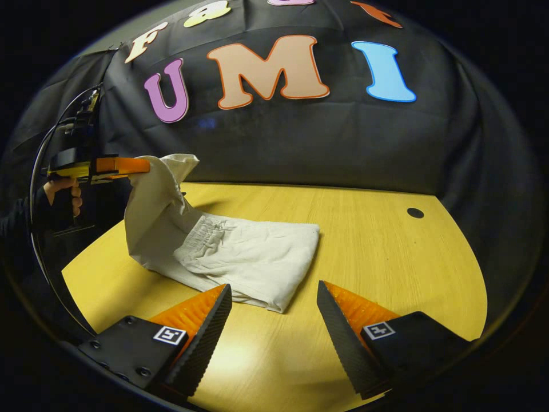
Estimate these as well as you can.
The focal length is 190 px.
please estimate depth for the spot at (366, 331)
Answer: 6.3 centimeters
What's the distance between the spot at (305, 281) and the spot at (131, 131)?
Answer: 103.1 centimeters
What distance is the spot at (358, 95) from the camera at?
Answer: 40.1 centimeters
